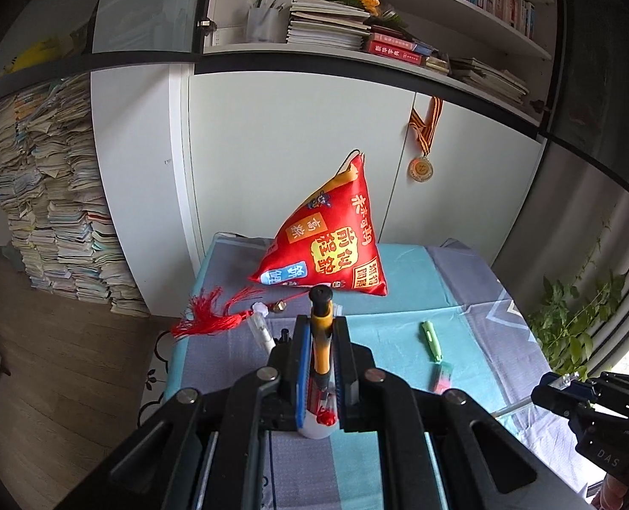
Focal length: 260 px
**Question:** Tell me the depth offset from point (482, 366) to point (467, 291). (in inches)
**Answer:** Depth difference is 4.8 inches.

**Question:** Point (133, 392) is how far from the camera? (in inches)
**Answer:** Point (133, 392) sits about 24.9 inches away.

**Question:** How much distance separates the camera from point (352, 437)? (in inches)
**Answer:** 9.0 inches or so.

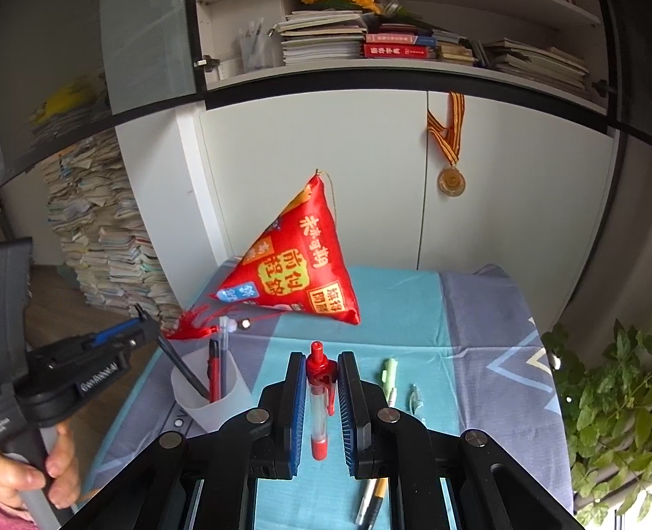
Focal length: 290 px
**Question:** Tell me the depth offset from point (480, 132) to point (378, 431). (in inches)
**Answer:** Depth difference is -17.1 inches.

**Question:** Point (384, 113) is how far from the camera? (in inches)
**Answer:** Point (384, 113) sits about 21.0 inches away.

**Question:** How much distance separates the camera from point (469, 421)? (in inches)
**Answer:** 10.4 inches or so.

